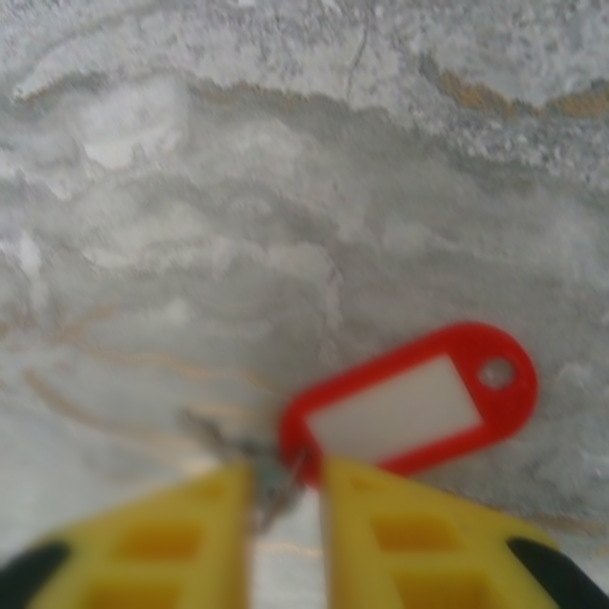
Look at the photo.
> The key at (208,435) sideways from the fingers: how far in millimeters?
16 left
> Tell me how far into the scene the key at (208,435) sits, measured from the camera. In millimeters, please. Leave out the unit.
108
